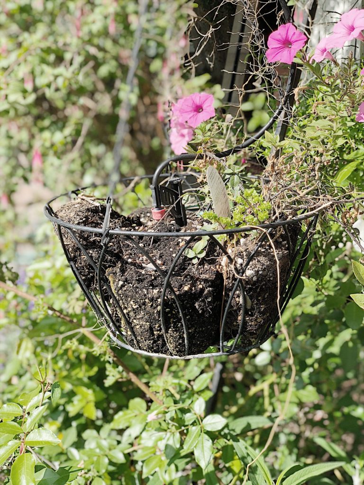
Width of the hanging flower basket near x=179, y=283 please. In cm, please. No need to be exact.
roughly 25 centimeters
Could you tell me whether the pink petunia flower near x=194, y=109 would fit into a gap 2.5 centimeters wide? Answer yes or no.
no
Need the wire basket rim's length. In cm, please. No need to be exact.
roughly 28 centimeters
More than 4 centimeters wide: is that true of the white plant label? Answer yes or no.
no
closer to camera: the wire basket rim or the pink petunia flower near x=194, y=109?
the wire basket rim
